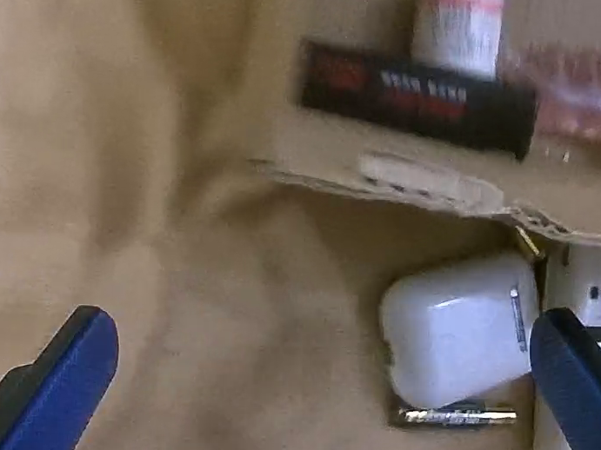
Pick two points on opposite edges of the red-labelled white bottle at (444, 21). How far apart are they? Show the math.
Real span ≈ 2.6 cm
Endpoints: (413, 18), (501, 28)
Span in the image = √((501 - 413)² + (28 - 18)²) = 89 px
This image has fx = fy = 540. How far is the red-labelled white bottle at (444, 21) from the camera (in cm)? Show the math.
Distance = focal length × real span / span in the image = 540 × 2.6 / 89 = 15.8 cm
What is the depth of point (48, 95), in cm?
14.0
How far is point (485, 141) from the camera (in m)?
0.135
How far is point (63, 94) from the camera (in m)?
0.141
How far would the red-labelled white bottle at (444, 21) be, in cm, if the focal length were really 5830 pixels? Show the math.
Distance = focal length × real span / span in the image = 5830 × 2.6 / 89 = 170.3 cm
